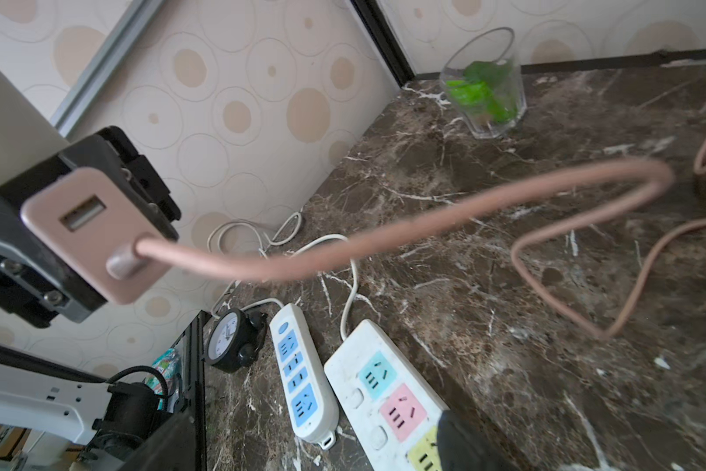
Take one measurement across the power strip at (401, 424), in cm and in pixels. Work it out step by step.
True size ~ 8.3 cm
Edge pixels: (362, 445), (444, 403)
Size in the image = sqrt((444 - 362)**2 + (445 - 403)**2) = 92 px
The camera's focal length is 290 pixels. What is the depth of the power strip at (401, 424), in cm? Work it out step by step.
Distance = focal length * true size / size in the image = 290 * 8.3 / 92 = 26.2 cm
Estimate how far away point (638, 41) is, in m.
0.324
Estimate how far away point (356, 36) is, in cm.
62.9
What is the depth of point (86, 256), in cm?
9.0
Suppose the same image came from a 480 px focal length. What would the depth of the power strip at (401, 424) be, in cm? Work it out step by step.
Distance = focal length * true size / size in the image = 480 * 8.3 / 92 = 43.3 cm
